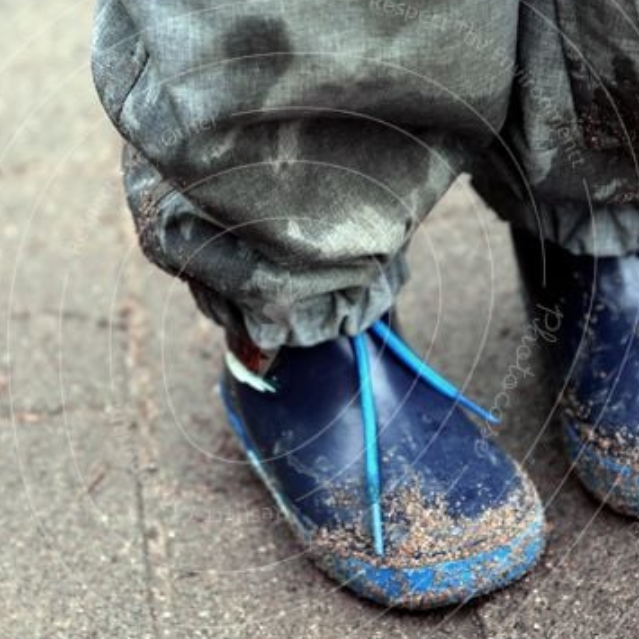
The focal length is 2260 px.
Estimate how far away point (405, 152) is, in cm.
67.9
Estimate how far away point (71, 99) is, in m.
0.978
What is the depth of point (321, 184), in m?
0.667
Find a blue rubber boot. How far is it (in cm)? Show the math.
Pixel: (386, 470)
Opposite edges: (231, 355), (515, 578)
Size in pixels = sqrt((515 - 231)**2 + (578 - 355)**2) = 361 px
True size ~ 11.7 cm
Distance = focal length * true size / size in pixels = 2260 * 11.7 / 361 = 73.2 cm
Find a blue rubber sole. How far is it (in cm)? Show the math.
Pixel: (405, 576)
Opposite edges: (236, 440), (510, 584)
Size in pixels = sqrt((510 - 236)**2 + (584 - 440)**2) = 310 px
True size ~ 9.8 cm
Distance = focal length * true size / size in pixels = 2260 * 9.8 / 310 = 71.4 cm
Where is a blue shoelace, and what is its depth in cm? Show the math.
Pixel: (371, 411)
Opposite edges: (377, 553), (404, 341)
Size in pixels = sqrt((404 - 377)**2 + (553 - 341)**2) = 214 px
True size ~ 7.0 cm
Distance = focal length * true size / size in pixels = 2260 * 7.0 / 214 = 73.9 cm
